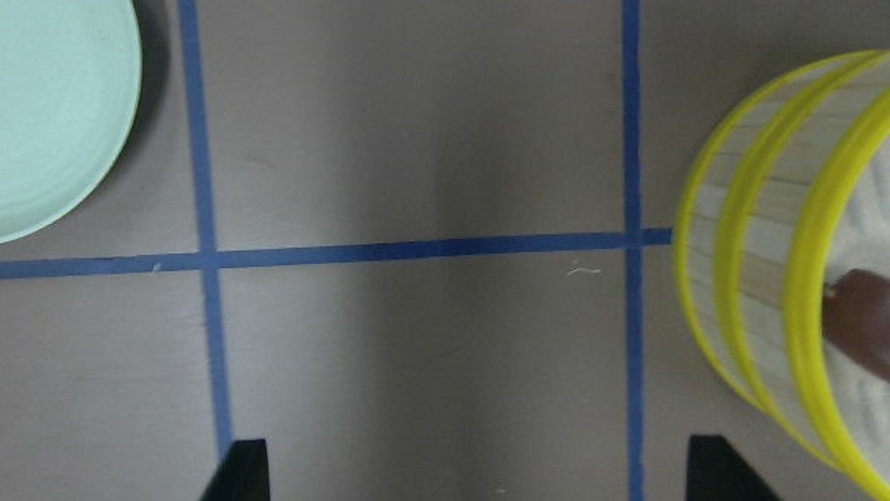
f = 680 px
Query: The gripper must shift which way to line up with the smooth green plate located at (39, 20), left or right?
Result: Left.
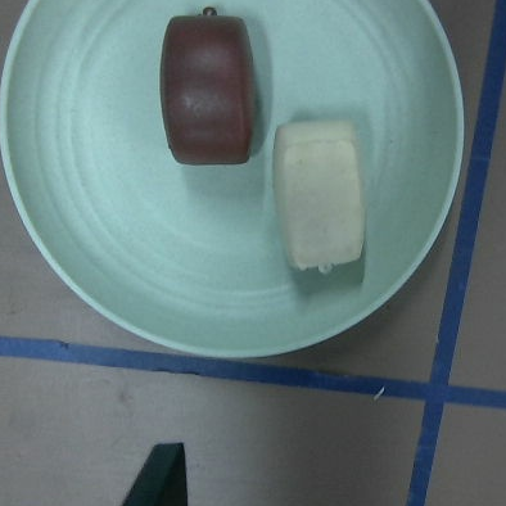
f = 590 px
Query: The gripper must shift which way to line up with the smooth green plate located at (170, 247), left or right?
Result: Left.
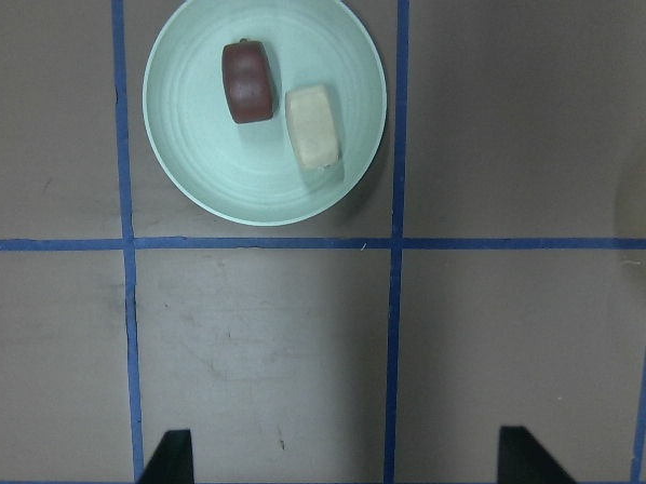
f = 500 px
Query: The gripper must shift which way to line up with the smooth green plate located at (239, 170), left or right?
Result: Left.
